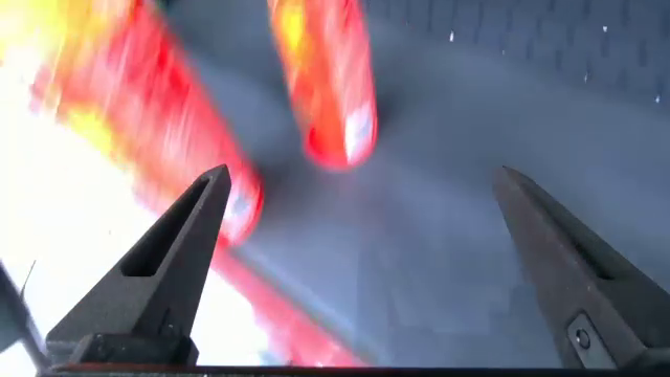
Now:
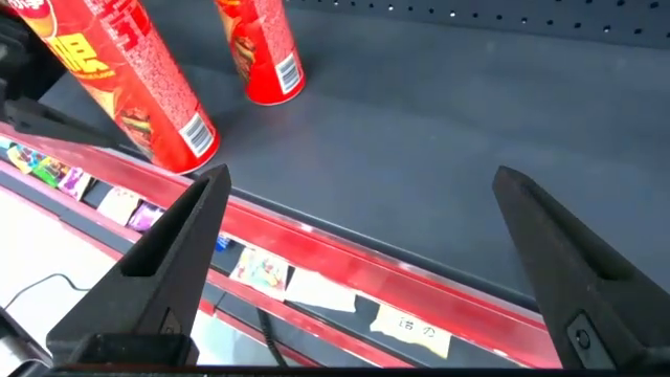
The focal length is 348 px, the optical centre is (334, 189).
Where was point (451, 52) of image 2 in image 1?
[577, 123]
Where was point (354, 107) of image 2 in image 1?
[435, 186]
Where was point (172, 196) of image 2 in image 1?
hidden
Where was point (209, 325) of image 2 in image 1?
[230, 301]
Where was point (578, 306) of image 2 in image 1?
on the gripper
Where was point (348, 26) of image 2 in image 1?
[438, 55]
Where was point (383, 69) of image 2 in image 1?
[480, 132]
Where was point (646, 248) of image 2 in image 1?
out of view
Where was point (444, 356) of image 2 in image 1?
out of view
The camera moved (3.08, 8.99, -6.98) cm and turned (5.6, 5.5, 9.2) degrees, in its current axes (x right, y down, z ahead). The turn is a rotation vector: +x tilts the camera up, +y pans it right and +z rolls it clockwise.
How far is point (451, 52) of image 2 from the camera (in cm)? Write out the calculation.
Match in image 1: (577, 123)
Lens distortion: small
With the camera's turn undone = (577, 123) rotated by (-5.6, -5.5, -9.2) degrees = (517, 128)
Shift in y = 128 - 52 = 76 px
Pixels from centre = 128 - 189 = -61 px
Depth = (focal length * move down - pixels from centre * move ahead) / shift = (348 * 8.99 - (-61) * (-6.98)) / 76 = (3128.52 - 425.78) / 76 = 2702.74 / 76 = 35.6 cm
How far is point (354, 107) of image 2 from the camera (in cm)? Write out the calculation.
Match in image 1: (435, 186)
Lens distortion: small
With the camera's turn undone = (435, 186) rotated by (-5.6, -5.5, -9.2) degrees = (401, 206)
Shift in y = 206 - 107 = 99 px
Pixels from centre = 206 - 189 = 17 px
Depth = (focal length * move down - pixels from centre * move ahead) / shift = (348 * 8.99 - 17 * (-6.98)) / 99 = (3128.52 - (-118.66)) / 99 = 3247.18 / 99 = 32.8 cm
